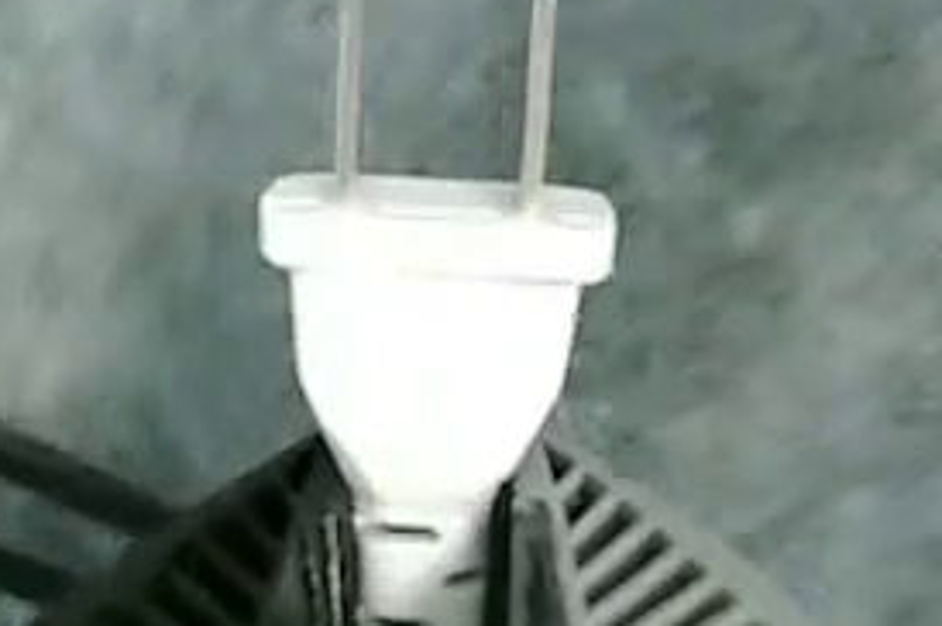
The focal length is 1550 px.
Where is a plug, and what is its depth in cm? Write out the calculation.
Location: (438, 311)
Opposite edges: (298, 371), (579, 307)
Apparent size = sqrt((579 - 298)^2 + (371 - 307)^2) = 288 px
Physical size ≈ 2.2 cm
Distance from the camera = focal length * physical size / apparent size = 1550 * 2.2 / 288 = 11.8 cm
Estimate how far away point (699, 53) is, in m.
0.161
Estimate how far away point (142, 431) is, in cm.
18.4
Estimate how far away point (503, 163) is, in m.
0.167
